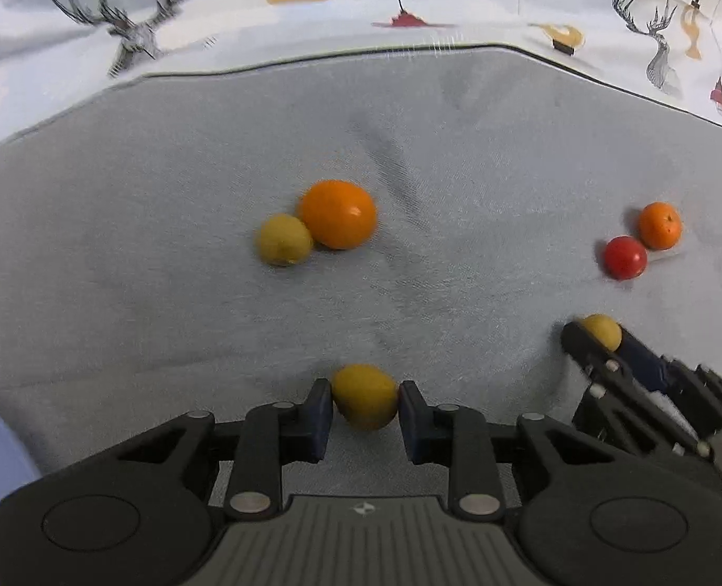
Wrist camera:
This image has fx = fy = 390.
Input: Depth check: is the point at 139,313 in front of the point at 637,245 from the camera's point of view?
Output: Yep
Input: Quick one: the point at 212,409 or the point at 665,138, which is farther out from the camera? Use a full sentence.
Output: From the camera's viewpoint, the farther of the point at 665,138 and the point at 212,409 is the point at 665,138.
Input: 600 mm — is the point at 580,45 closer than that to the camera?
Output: Yep
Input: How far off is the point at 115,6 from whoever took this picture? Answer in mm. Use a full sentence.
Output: Relative to the camera, the point at 115,6 sits at a depth of 237 mm.
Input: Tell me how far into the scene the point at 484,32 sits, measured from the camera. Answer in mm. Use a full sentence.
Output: The camera's distance to the point at 484,32 comes out to 253 mm.
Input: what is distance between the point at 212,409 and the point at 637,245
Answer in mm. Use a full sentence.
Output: The distance separating the point at 212,409 and the point at 637,245 is roughly 266 mm.
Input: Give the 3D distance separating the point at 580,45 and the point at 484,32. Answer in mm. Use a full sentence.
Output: The real-world distance between the point at 580,45 and the point at 484,32 is approximately 111 mm.
